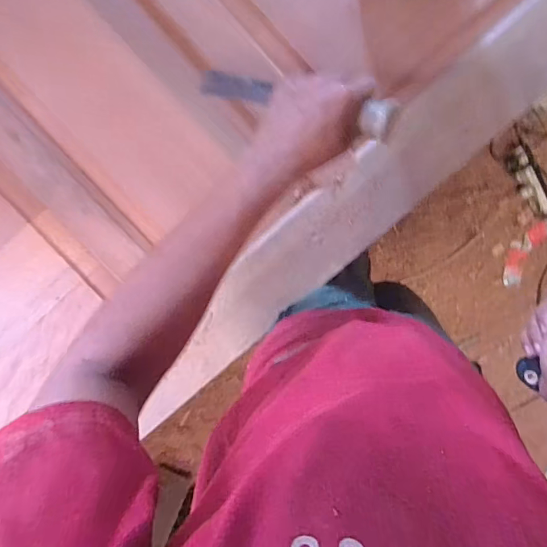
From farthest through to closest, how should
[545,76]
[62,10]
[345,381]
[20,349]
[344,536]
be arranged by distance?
1. [20,349]
2. [62,10]
3. [545,76]
4. [345,381]
5. [344,536]

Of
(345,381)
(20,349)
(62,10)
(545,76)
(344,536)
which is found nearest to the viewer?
(344,536)

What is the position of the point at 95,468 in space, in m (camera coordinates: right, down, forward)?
(-0.094, 0.100, 0.265)

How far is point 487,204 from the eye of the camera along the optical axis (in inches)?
52.58

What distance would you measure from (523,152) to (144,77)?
1186 mm

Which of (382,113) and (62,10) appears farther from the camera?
(62,10)

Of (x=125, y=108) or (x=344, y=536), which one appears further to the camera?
(x=125, y=108)

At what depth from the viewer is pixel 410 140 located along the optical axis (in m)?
0.541

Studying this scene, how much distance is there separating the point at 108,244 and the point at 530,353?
547 mm

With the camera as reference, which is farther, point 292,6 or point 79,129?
point 79,129

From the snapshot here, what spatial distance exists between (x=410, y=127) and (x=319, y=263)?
0.736 feet

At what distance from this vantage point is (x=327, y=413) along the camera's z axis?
297mm

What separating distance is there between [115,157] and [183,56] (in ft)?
0.555

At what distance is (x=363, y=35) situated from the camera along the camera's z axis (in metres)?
0.503

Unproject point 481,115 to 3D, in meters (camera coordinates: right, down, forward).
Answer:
(0.280, -0.214, 0.521)

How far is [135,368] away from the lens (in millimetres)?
340

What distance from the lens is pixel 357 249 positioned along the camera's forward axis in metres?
0.588

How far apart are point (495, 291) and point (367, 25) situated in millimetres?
1266

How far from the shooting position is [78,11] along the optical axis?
553 millimetres

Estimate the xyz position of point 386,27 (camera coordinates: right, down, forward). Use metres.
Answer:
(0.148, -0.323, 0.497)

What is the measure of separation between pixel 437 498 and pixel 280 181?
0.249m

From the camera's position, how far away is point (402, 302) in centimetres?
85.8

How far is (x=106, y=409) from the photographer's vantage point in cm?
29.9
